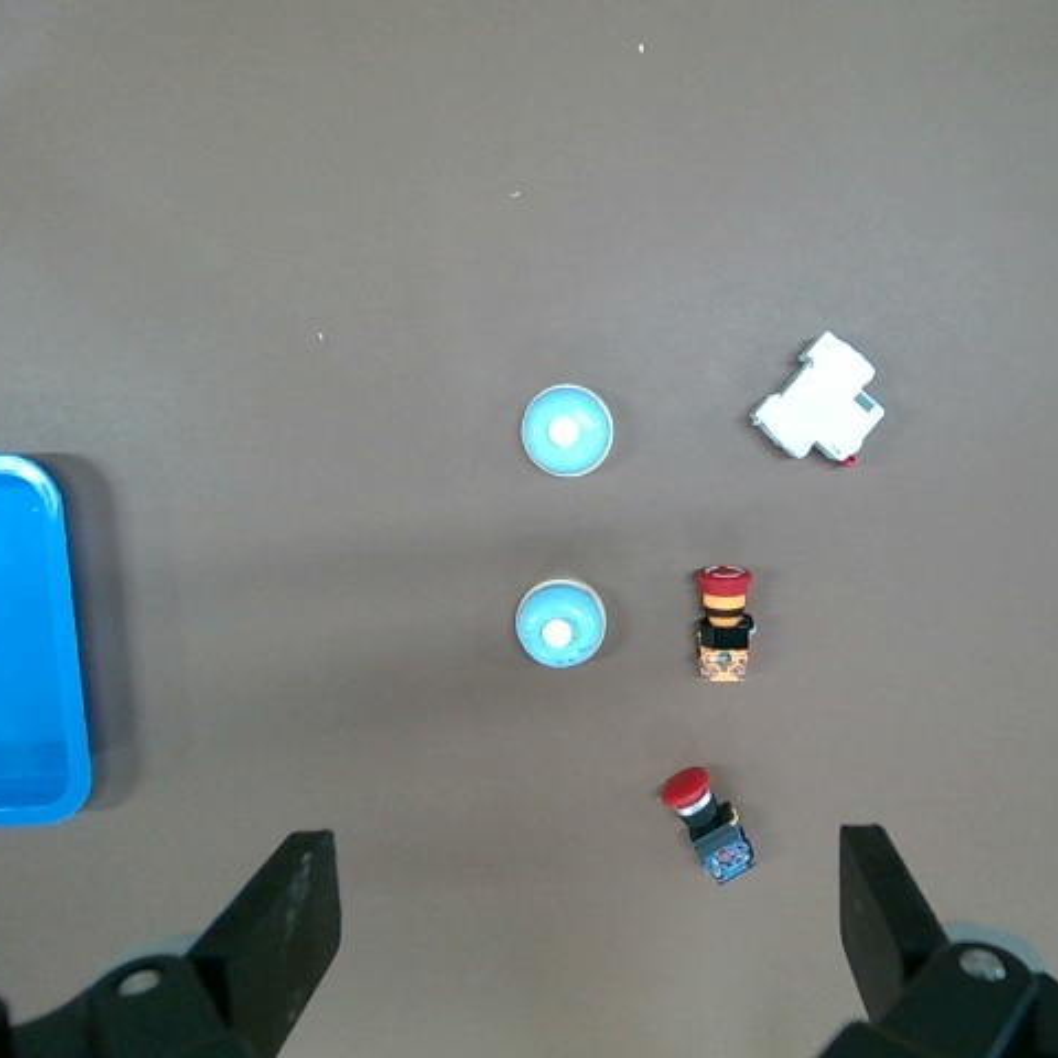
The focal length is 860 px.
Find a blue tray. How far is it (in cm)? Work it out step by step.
Location: (9, 704)
Edge pixels: (12, 457), (12, 823)
Size in the image = 823 − 457 = 366 px
True size ≈ 26.0 cm
Distance from the camera = focal length × true size ÷ size in the image = 860 × 26.0 ÷ 366 = 61.1 cm
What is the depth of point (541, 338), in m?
0.59
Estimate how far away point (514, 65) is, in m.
0.57
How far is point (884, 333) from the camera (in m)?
0.59
